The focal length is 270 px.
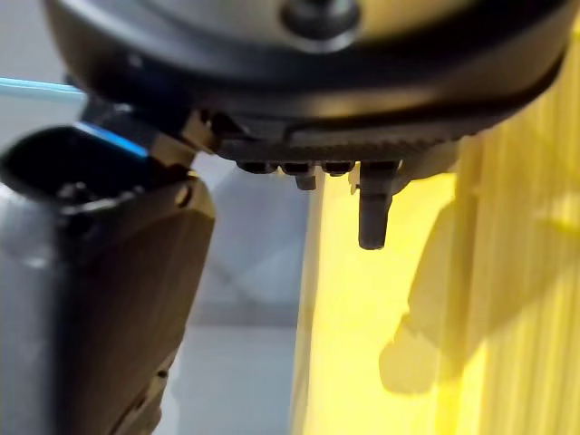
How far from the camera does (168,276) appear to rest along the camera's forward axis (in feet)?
0.20

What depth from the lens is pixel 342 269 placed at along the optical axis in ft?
0.84

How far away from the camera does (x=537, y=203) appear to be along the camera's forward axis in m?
0.10

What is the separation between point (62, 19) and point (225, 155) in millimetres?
41

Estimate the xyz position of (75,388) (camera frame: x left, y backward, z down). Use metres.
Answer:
(0.039, -0.048, 0.029)

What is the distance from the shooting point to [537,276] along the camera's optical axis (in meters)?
0.10

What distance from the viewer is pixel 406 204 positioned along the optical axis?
172 millimetres

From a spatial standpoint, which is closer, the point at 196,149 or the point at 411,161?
the point at 196,149

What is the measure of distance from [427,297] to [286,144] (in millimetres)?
131

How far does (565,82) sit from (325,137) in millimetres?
96

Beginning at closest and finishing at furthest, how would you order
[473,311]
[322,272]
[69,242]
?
[69,242] < [473,311] < [322,272]

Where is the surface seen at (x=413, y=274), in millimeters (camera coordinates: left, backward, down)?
(-71, -167, 31)

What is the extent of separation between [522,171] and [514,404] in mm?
92

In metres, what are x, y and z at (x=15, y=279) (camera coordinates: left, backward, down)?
(0.042, -0.040, 0.008)

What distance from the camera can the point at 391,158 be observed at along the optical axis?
7.7cm

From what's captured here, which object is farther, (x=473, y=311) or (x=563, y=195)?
(x=473, y=311)

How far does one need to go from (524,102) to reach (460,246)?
0.09m

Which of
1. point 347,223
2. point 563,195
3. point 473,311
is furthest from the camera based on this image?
point 347,223

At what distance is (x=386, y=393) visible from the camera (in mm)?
193

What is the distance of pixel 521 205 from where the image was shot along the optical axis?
10.8 cm

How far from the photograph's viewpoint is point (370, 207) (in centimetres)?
10.8

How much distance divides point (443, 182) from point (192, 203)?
0.13 metres

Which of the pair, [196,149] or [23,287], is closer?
[23,287]
